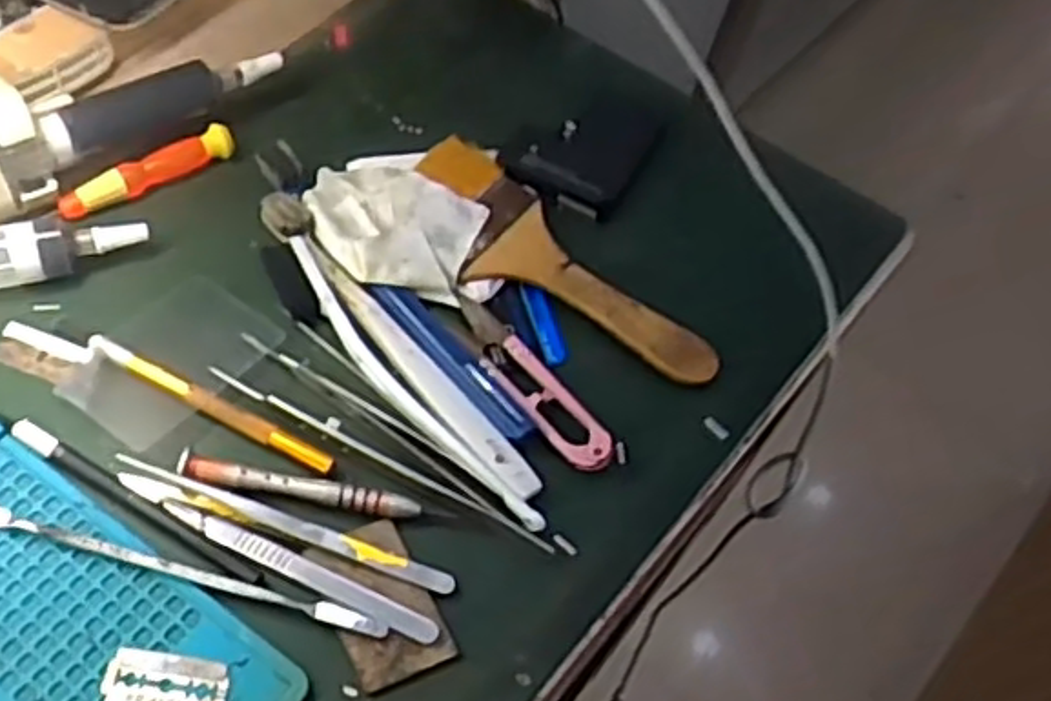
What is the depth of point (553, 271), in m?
0.46
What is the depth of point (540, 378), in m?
0.44
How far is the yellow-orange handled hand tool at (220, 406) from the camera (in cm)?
42.5
